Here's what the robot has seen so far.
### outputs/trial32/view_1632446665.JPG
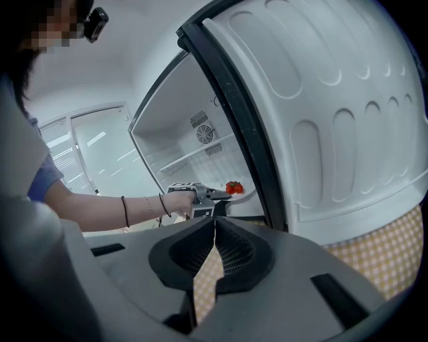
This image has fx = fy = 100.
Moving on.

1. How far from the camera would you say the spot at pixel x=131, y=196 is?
Roughly 118.2cm from the viewpoint.
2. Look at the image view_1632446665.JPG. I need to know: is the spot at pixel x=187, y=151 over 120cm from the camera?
Nope.
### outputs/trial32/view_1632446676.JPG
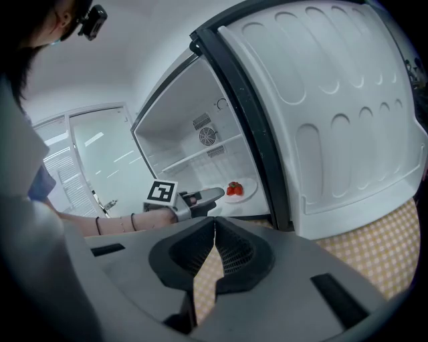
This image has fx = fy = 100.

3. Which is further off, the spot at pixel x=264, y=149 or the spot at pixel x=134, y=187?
The more distant is the spot at pixel x=134, y=187.
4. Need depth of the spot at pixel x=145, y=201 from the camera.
It's 17.9cm away.
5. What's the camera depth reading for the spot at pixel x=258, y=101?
The camera is 11.8cm from the spot at pixel x=258, y=101.
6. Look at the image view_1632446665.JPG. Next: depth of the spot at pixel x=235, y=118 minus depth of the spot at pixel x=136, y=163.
Just about -118.8cm.
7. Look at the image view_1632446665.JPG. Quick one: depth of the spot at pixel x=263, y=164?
I'd estimate 13.4cm.
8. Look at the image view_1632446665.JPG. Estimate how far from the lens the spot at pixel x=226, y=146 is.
About 41.9cm from the camera.
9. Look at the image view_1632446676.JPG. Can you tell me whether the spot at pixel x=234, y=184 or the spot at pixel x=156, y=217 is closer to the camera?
The spot at pixel x=156, y=217, by the look of it.
